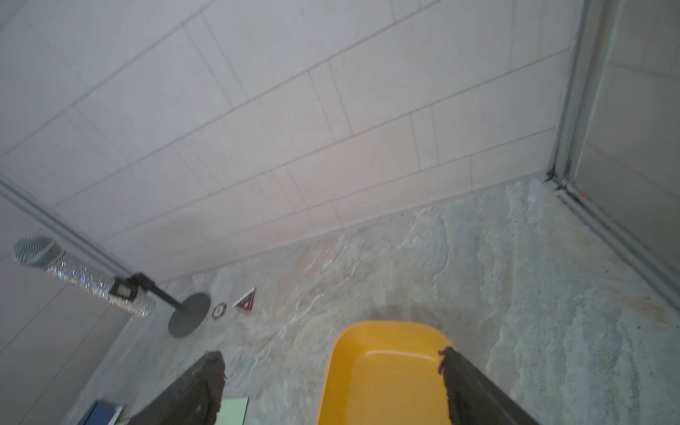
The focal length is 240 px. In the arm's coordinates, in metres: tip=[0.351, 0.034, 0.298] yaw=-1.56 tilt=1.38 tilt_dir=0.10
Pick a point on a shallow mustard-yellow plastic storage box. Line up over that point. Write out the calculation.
Shallow mustard-yellow plastic storage box: pixel (383, 381)
Going straight down, the gripper lands: below the image
Gap right in the image ≈ -0.042 m
Gap up in the image ≈ 0.097 m
Image right, in the arm's axes = (cos(yaw), sin(yaw)) = (cos(-1.56), sin(-1.56)) = (0.011, -1.000)
Image up, in the arm's axes = (-sin(yaw), cos(yaw)) = (1.000, 0.011)
Move = gap right × image right + gap up × image up = -0.042 × (0.011, -1.000) + 0.097 × (1.000, 0.011) = (0.097, 0.043) m
New position = tip + move = (0.351, 0.034) + (0.097, 0.043) = (0.448, 0.077) m
Length of the move = √(0.097² + 0.043²) = 0.106 m
Already lined up (within 0.02 m)? 0.106 ≥ 0.02, so no
